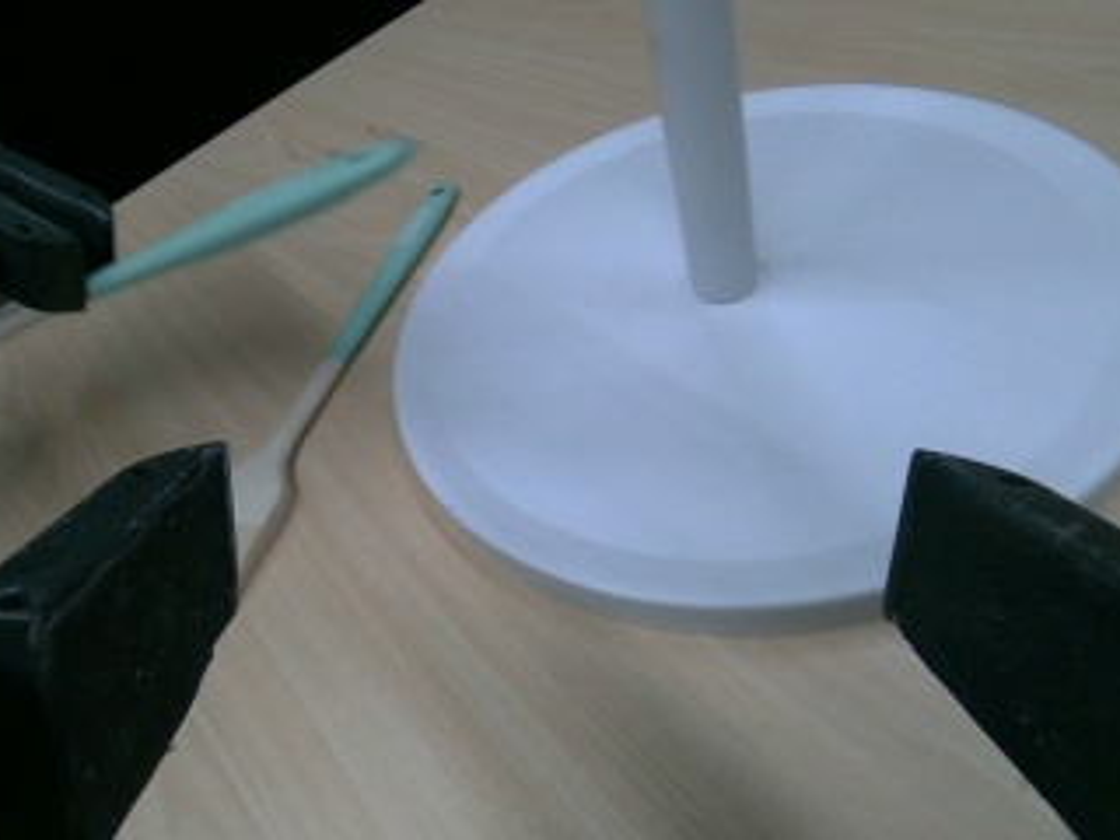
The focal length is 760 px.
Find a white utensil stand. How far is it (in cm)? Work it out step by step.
Location: (824, 278)
Edges: (464, 231), (1112, 477)
Apparent size = √((1112 − 464)² + (477 − 231)²) = 693 px
True size ≈ 20.2 cm
Distance = focal length × true size ÷ apparent size = 760 × 20.2 ÷ 693 = 22.2 cm
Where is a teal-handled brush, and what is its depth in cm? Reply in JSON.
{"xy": [260, 477], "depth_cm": 23.8}
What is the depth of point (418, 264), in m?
0.298
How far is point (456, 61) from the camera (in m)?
0.414
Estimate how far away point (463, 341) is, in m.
0.244
